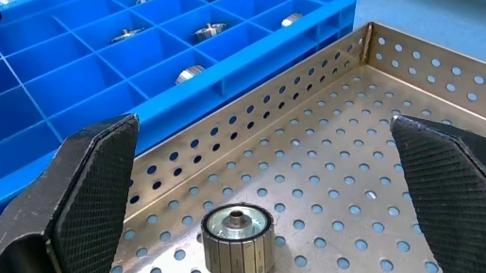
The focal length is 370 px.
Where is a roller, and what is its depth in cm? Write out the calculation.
Pixel: (236, 241)
Edges: (203, 245), (274, 240)
Size in pixels = sqrt((274 - 203)^2 + (245 - 240)^2) = 71 px
True size: about 3.3 cm
Distance = focal length * true size / size in pixels = 370 * 3.3 / 71 = 17.2 cm
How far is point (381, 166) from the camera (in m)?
0.23
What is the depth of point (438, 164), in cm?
8.1
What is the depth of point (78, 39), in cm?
30.9
